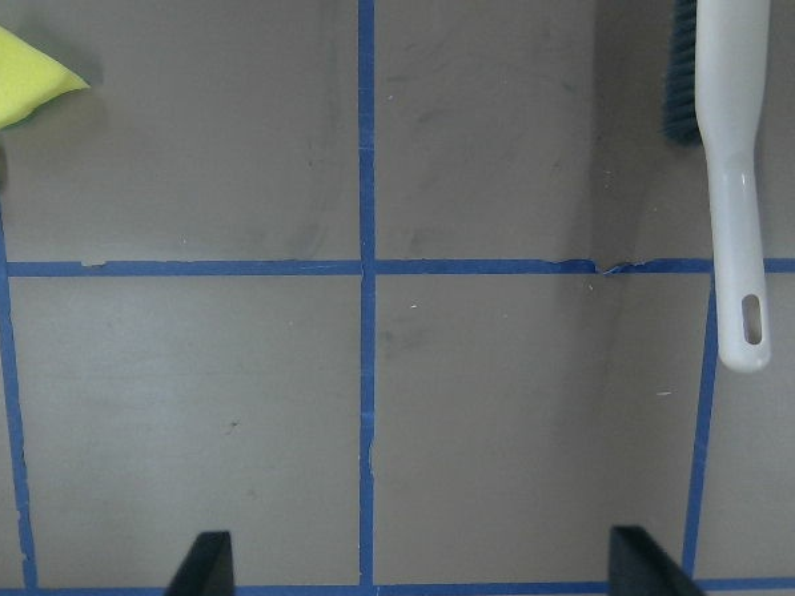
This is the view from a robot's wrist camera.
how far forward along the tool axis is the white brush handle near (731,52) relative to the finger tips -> about 0.199 metres
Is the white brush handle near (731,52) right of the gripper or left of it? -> right
